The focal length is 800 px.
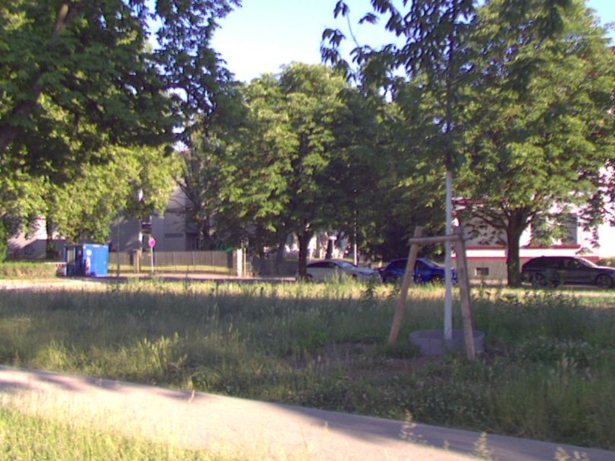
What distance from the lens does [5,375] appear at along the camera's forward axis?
9486 millimetres

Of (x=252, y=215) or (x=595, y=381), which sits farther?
(x=252, y=215)

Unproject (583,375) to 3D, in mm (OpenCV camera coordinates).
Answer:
(2462, 1272, 7484)

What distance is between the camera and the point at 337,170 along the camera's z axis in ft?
130

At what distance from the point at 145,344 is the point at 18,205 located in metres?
34.0

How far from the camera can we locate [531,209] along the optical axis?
3034 centimetres

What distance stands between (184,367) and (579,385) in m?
4.34

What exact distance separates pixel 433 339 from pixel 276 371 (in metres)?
1.90

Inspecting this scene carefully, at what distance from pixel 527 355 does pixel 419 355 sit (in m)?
1.19

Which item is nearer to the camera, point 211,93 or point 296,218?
point 211,93

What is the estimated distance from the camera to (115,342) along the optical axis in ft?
36.6

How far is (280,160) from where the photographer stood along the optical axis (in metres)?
37.2

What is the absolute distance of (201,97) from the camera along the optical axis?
17.6 m

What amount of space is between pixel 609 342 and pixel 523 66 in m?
3.24

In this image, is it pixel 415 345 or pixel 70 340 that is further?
pixel 70 340

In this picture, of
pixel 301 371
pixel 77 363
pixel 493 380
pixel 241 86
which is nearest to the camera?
pixel 493 380

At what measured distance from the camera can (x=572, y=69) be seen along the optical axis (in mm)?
31301

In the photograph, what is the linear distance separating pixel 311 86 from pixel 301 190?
6.28m

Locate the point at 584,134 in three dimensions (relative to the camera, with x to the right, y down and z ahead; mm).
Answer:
(10308, -3515, 31312)

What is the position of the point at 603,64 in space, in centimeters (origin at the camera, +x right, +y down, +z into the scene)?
(1123, -618, 3214)

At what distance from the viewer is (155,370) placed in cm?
900

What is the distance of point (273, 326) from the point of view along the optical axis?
1122 centimetres

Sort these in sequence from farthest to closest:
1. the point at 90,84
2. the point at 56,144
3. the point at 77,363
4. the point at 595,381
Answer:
the point at 56,144
the point at 90,84
the point at 77,363
the point at 595,381
